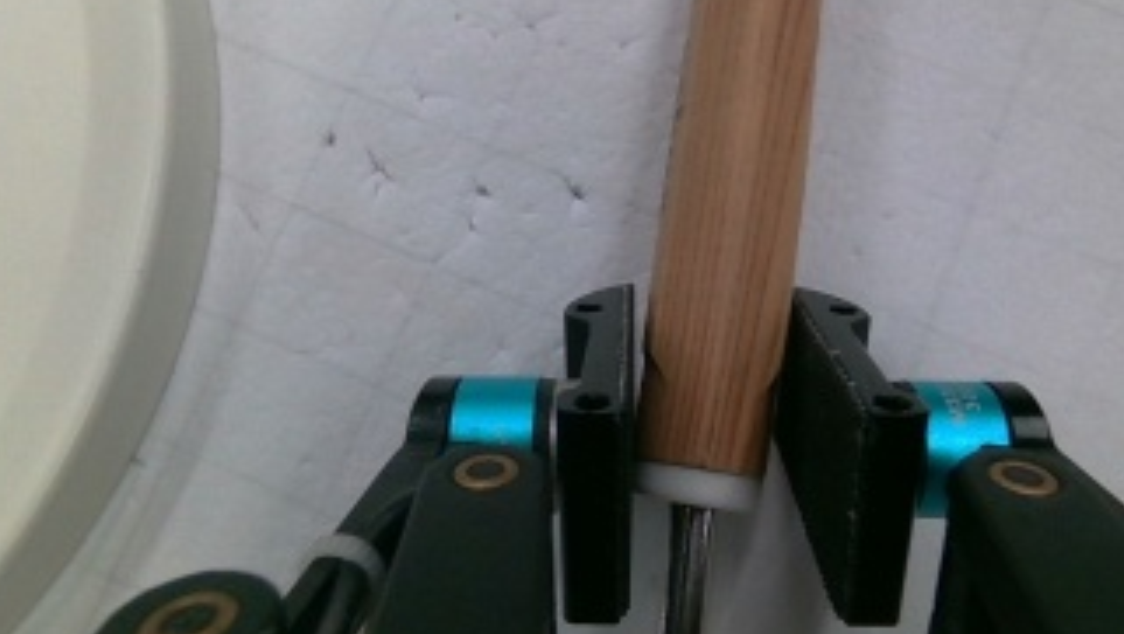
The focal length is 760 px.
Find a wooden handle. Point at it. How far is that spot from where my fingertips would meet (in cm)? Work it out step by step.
Where the fingertips would meet: at (702, 369), depth ≈ 11.4 cm
Wooden handle: at (737, 159), depth ≈ 8.5 cm
Ahead = object depth - fingertip depth = 8.5 - 11.4 = -2.9 cm
Right of the fingertips ≈ 0.2 cm
Down from the fingertips ≈ -2.5 cm
Distance = sqrt(ahead^2 + right^2 + down^2) = sqrt((-2.9)^2 + 0.2^2 + (-2.5)^2) = 3.8 cm
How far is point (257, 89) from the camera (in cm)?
11.7
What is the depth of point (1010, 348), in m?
0.111
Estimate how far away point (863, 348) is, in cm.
8.0
